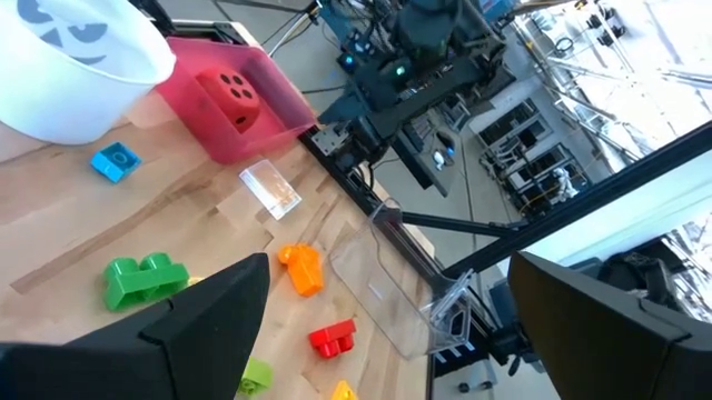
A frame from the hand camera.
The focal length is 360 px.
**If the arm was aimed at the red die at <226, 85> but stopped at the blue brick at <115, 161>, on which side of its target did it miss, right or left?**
left

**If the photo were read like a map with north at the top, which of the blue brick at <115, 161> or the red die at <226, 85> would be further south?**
the blue brick

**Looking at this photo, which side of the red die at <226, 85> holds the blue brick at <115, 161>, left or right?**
left

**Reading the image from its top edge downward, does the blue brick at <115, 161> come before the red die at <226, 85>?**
no

